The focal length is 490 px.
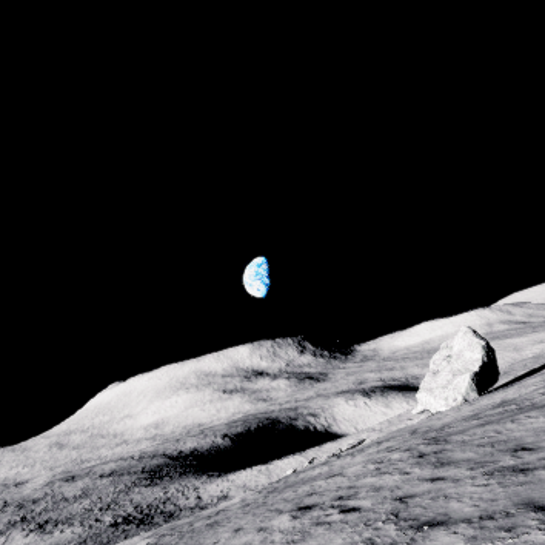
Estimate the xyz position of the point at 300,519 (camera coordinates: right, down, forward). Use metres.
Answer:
(0.66, 5.56, 10.36)

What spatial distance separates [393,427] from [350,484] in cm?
5004

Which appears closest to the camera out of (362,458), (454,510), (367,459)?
(454,510)

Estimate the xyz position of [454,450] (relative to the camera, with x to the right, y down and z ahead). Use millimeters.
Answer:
(4778, 4732, 11973)

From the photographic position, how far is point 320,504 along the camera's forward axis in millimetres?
11235

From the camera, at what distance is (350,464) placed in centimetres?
2138

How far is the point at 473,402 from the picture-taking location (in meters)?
29.3

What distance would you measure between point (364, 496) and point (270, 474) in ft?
203

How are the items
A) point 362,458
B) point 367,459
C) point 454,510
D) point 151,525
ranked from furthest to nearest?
point 151,525 → point 362,458 → point 367,459 → point 454,510

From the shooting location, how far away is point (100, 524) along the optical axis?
216ft

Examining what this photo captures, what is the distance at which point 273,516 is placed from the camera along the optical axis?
11.9 metres

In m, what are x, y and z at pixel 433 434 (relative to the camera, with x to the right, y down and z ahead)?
(6.27, 6.44, 17.93)

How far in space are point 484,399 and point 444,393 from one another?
6.82 meters

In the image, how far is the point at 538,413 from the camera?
12841 mm

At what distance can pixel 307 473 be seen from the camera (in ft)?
80.5

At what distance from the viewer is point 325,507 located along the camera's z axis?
10690mm

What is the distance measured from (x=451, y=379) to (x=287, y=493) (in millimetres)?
23657

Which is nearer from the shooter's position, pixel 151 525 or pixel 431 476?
pixel 431 476

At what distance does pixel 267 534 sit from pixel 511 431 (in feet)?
22.1

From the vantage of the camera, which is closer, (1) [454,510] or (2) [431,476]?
(1) [454,510]

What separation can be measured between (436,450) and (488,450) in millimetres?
2402

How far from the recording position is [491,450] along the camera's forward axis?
10528 mm

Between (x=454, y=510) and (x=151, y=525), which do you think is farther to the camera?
(x=151, y=525)
